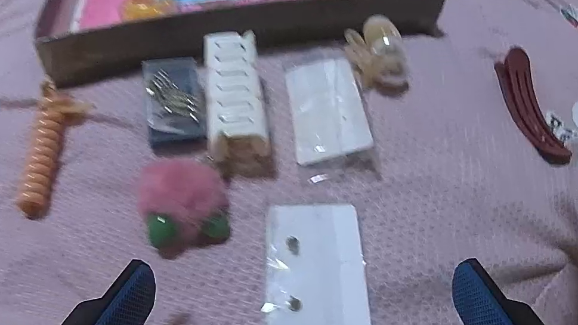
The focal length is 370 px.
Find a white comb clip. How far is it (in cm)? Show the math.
Position in the image: (237, 130)
Edge pixels: (206, 106), (263, 101)
Span in the image = sqrt((263 - 206)^2 + (106 - 101)^2) = 57 px
True span: about 2.7 cm
Depth = focal length * true span / span in the image = 370 * 2.7 / 57 = 17.5 cm
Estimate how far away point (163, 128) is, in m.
0.17
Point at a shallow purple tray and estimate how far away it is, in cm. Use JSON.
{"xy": [87, 54], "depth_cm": 19.1}
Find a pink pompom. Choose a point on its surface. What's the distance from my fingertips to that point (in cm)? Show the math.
Where the fingertips would meet: pixel (299, 260), depth: about 13.1 cm
Pink pompom: pixel (181, 189), depth: about 14.4 cm
Ahead = object depth - fingertip depth = 14.4 - 13.1 = 1.3 cm
Right of the fingertips: about -4.8 cm
Down from the fingertips: about -2.5 cm
Total distance = sqrt(ahead^2 + right^2 + down^2) = sqrt(1.3^2 + (-4.8)^2 + (-2.5)^2) = 5.6 cm
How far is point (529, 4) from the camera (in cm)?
37.7
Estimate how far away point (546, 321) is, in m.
0.17
